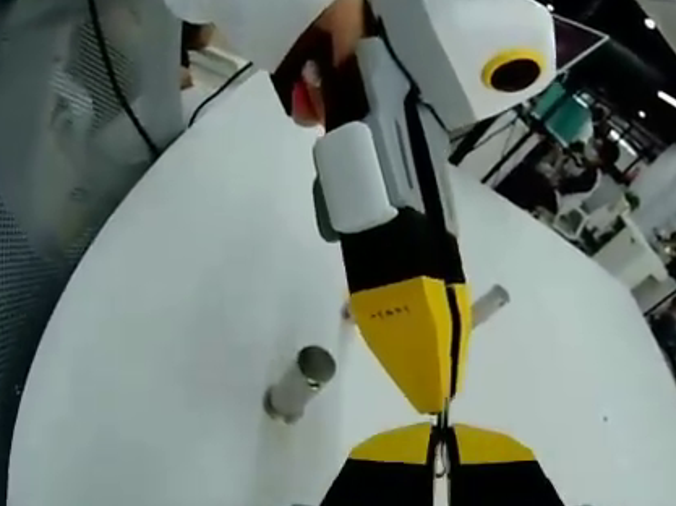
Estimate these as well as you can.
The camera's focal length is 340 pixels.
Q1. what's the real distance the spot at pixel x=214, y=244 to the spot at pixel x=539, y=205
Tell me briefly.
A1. They're about 2445 millimetres apart.

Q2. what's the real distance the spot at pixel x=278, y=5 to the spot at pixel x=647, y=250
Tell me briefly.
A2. They're about 3652 millimetres apart.

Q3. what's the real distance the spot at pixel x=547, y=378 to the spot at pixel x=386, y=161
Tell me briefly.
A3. They're about 363 millimetres apart.

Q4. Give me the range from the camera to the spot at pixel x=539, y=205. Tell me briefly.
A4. Around 2144 millimetres.

